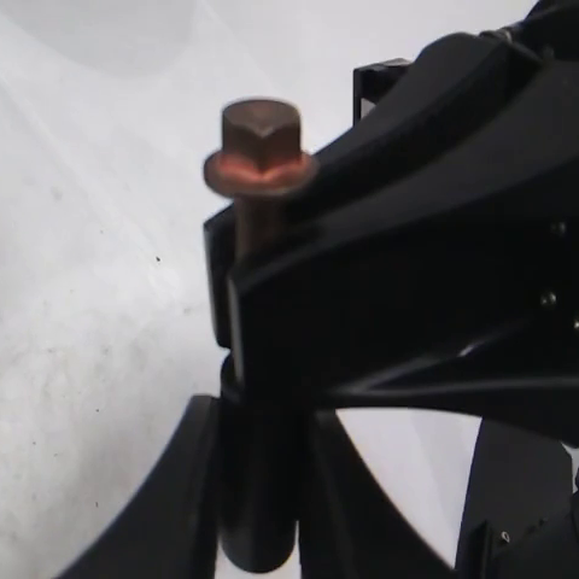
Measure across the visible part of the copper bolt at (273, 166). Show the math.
Real size ~ 1.5 cm
Edges: (214, 190), (306, 153)
Size in pixels = sqrt((306 - 214)**2 + (190 - 153)**2) = 99 px
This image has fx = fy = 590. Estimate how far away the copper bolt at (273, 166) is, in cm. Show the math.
Depth = focal length * real size / size in pixels = 590 * 1.5 / 99 = 8.9 cm
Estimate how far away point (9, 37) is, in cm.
46.7
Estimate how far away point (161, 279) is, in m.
0.405
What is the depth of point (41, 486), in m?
0.283
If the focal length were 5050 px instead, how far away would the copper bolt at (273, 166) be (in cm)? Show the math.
Depth = focal length * real size / size in pixels = 5050 * 1.5 / 99 = 76.5 cm
